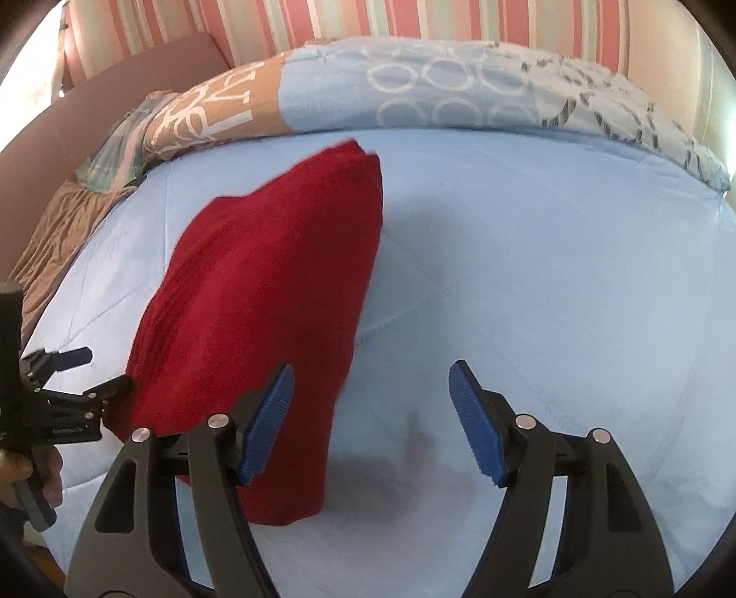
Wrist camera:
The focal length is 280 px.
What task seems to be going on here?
Folding or handling a piece of cloth
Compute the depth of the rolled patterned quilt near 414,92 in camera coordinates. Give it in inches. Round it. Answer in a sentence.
That's 16 in.
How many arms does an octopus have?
An octopus has eight arms.
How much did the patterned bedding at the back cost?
I can't tell its price from the photo.
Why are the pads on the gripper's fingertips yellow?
They aren't yellow; they're blue.
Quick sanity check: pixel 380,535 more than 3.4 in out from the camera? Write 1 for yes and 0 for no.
1
